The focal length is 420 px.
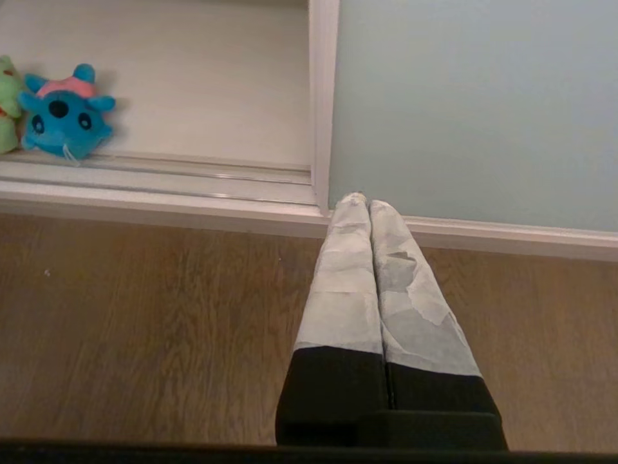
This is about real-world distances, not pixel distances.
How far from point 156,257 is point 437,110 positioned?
55.6cm

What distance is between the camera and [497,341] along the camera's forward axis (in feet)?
2.48

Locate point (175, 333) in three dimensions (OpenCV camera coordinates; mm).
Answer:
(-227, 173, 716)

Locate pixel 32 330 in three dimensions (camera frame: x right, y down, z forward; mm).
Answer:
(-469, 167, 718)

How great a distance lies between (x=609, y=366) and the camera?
74.3 cm

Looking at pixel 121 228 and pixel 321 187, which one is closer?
pixel 321 187

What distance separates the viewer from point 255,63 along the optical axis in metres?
0.88

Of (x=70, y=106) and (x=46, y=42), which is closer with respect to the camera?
(x=70, y=106)

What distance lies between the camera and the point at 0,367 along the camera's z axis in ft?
2.27

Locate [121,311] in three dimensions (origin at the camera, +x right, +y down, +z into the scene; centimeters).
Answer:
(-32.6, 13.8, 73.3)

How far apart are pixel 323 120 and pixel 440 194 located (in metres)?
0.26

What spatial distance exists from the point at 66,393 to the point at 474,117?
0.73m

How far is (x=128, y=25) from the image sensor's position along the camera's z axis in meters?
0.92

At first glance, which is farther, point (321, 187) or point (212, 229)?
point (212, 229)

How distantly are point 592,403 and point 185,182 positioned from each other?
0.84 meters

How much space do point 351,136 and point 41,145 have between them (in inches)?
20.99

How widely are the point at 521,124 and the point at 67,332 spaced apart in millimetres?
770

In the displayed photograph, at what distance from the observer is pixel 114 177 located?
77.0cm

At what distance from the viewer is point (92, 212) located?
794mm

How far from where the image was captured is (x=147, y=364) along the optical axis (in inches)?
27.28

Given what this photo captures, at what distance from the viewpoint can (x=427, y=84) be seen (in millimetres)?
459
